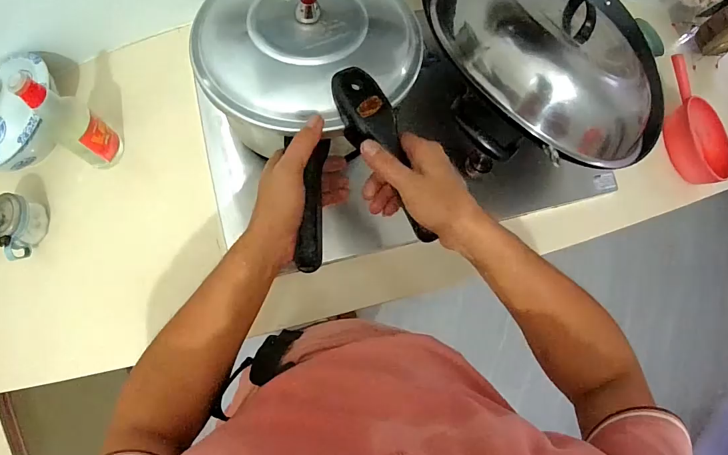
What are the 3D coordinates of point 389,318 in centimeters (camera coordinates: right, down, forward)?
(9.6, 33.1, 147.9)

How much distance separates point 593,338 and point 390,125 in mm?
292

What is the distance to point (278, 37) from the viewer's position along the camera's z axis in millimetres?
408

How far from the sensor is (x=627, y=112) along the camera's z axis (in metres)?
0.502

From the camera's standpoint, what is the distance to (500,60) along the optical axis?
1.650ft

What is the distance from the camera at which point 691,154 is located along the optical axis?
71.5cm

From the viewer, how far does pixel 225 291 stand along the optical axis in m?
0.359

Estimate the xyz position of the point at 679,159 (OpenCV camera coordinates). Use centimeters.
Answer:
(74.4, -17.9, 74.4)

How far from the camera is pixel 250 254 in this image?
37.1 centimetres

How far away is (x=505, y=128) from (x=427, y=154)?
0.590 feet

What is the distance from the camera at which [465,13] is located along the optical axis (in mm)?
514

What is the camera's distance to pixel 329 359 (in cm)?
37.9

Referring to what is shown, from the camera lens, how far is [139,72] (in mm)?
638

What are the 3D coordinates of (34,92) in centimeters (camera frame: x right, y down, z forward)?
(-39.5, -18.1, 36.3)
